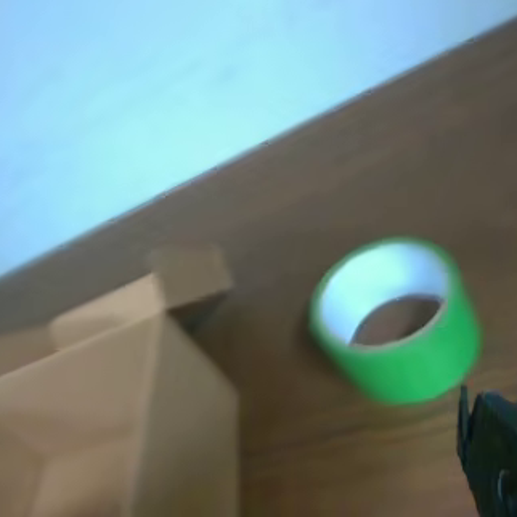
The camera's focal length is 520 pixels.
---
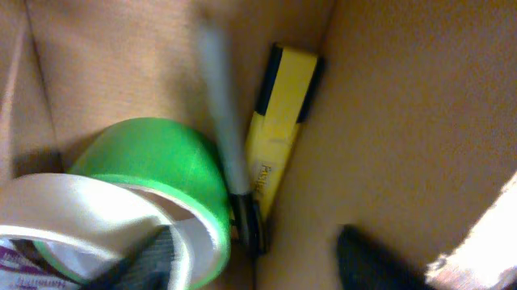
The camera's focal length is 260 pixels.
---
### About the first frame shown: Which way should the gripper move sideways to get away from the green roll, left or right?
left

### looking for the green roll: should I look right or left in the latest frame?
left

